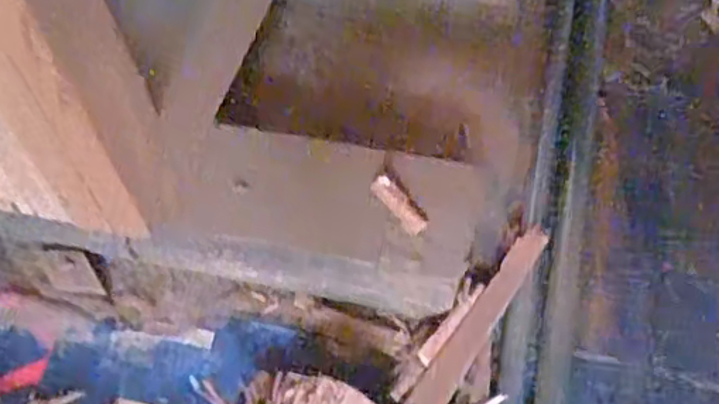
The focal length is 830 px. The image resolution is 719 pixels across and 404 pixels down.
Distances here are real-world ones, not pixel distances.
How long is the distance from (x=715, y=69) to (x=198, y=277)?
0.451m

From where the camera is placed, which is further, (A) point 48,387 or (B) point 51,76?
(A) point 48,387

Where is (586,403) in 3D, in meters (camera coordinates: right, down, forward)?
(0.173, 0.153, 0.622)

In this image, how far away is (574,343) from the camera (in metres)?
0.651

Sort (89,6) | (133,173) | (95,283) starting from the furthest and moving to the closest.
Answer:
(95,283)
(133,173)
(89,6)

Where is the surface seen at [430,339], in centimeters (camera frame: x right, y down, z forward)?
(5.5, 10.8, 64.6)

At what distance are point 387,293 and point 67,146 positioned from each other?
10.54 inches

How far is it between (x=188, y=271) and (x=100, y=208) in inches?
3.46

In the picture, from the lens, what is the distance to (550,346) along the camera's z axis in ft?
2.125

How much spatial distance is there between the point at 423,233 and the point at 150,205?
0.215 metres

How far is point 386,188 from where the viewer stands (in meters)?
0.664

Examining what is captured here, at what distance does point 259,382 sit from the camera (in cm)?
62.2

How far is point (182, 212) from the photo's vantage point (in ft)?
2.177

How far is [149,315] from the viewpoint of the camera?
693mm

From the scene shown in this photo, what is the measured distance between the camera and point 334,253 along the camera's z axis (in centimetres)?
66.7

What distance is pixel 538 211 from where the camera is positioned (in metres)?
0.688

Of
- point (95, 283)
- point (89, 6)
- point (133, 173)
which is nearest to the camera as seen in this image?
point (89, 6)

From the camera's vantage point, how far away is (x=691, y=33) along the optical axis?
63.0 cm

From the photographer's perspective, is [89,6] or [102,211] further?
[102,211]

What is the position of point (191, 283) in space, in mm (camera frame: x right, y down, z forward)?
(-140, 68, 698)

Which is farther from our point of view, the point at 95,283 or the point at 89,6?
the point at 95,283

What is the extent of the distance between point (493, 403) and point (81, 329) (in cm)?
34.2

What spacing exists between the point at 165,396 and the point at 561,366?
1.027ft
